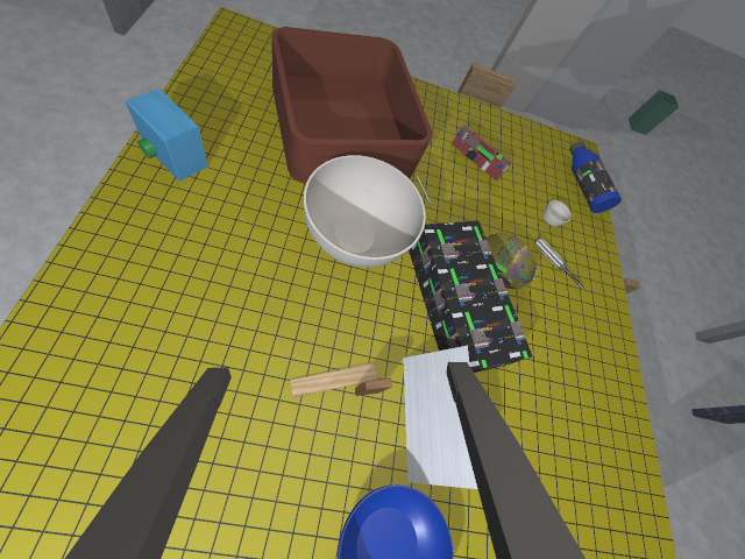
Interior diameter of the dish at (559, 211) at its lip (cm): 4.9 centimeters
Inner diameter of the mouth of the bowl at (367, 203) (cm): 17.0 centimeters
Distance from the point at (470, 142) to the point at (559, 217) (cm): 23.6 centimeters
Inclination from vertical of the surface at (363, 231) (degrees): 89 deg
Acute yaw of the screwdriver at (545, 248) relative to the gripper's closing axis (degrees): 52 deg
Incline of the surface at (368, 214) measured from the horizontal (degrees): 37 deg
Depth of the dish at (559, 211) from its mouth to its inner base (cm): 1.9 centimeters
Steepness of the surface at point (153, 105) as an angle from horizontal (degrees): 0 deg
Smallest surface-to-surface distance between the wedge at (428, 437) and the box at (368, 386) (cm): 3.8 centimeters
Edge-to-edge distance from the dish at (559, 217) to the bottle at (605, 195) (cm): 6.8 centimeters
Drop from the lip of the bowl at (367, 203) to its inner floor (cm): 8.5 centimeters
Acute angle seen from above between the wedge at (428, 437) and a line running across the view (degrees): 90 deg
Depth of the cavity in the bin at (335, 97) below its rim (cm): 8.3 centimeters
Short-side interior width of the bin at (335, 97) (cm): 21.7 centimeters
